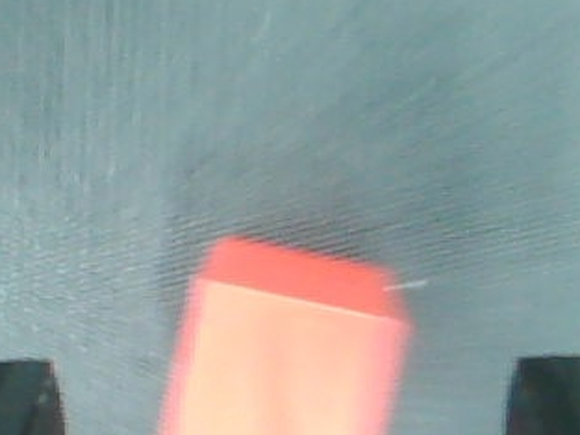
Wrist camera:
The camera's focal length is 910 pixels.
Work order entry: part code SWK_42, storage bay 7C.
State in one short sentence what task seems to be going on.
The open gripper seems to be lining up to pick something up from the surface below.

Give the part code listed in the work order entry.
The part code is SWK_42.

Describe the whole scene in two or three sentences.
A blurry close-up shows a red, box-shaped object with a paler, orange-pink face, partly cut off by the bottom edge. It rests on a grey-blue surface with a fine, fabric-like texture. Two dark gripper tips show at the lower left and lower right corners.

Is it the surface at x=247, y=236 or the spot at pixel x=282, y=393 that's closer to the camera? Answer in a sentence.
Measured from the camera, the closer of the surface at x=247, y=236 and the spot at pixel x=282, y=393 is the spot at pixel x=282, y=393.

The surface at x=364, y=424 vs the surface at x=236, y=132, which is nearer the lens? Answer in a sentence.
The nearer to the camera, of the surface at x=364, y=424 and the surface at x=236, y=132, is the surface at x=364, y=424.

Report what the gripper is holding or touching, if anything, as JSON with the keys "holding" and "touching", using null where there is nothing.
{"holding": null, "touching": null}

